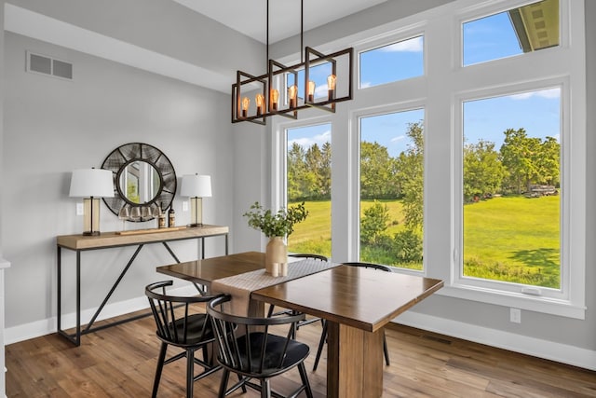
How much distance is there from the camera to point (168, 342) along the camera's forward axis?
82.0 inches

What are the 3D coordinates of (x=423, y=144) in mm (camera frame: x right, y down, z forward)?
(1188, -521, 3477)

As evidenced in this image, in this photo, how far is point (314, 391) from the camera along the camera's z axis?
238cm

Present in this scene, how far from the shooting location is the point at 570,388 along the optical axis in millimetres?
2410

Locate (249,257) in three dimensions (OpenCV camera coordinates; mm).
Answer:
(-422, 507, 3166)

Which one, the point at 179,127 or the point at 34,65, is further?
the point at 179,127

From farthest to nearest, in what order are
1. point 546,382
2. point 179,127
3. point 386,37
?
1. point 179,127
2. point 386,37
3. point 546,382

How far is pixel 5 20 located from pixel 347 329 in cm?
349

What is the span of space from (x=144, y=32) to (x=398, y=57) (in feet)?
7.96

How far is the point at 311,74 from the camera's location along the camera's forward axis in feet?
14.3

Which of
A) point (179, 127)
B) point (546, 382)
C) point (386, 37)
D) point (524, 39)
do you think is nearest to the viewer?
point (546, 382)

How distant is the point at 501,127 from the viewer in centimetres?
305

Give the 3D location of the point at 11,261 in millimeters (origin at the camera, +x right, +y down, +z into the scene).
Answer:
(-2451, 534, 3137)

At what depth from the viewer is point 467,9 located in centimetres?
314

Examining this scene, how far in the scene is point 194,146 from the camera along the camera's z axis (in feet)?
14.8

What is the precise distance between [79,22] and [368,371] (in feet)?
11.2

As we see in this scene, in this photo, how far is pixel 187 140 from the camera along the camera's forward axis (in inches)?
175

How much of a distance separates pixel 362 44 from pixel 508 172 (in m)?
1.94

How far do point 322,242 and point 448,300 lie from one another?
149cm

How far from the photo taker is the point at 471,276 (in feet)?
10.6

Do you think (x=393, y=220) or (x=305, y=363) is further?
(x=393, y=220)

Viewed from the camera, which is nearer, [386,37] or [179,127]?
[386,37]

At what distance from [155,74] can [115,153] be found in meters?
1.02
